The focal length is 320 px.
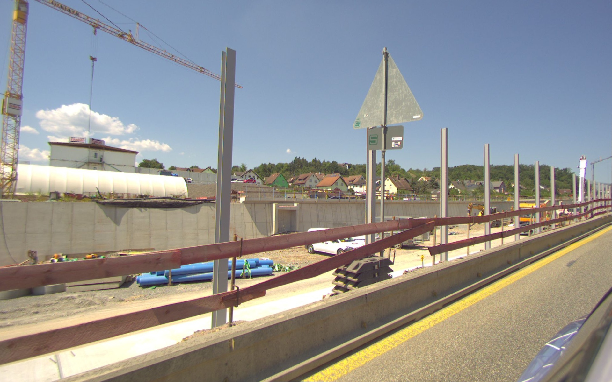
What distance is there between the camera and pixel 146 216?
25.2m

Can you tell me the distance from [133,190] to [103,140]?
2532cm

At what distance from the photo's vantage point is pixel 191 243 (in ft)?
88.7

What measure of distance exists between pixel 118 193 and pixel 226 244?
31797 mm

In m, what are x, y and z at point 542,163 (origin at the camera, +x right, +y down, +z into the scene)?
(17.51, -1.69, 23.01)

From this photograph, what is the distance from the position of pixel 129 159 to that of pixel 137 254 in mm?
52946

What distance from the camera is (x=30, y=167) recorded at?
46.0 m

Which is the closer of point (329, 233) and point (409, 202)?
point (329, 233)

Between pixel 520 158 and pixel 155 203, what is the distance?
86.7ft

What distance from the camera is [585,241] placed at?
9664mm

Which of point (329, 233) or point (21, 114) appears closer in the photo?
point (329, 233)

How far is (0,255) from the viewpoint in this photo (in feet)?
63.5

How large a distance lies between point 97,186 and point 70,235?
32.2 metres

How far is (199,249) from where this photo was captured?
27333 millimetres

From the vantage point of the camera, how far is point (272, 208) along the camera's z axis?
33.1m

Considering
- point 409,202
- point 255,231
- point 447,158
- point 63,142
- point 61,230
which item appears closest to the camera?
point 447,158

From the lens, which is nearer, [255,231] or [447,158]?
[447,158]

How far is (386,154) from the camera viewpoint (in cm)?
467

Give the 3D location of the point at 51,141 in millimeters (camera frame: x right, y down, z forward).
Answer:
(-48218, -8508, 60858)

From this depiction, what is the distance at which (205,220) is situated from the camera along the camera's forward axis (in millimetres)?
28356

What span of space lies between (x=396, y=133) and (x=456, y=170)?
10758 millimetres

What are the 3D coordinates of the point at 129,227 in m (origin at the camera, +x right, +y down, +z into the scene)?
(-13.21, 2.93, 24.26)

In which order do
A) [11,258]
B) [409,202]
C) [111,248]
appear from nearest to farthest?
[11,258] → [111,248] → [409,202]
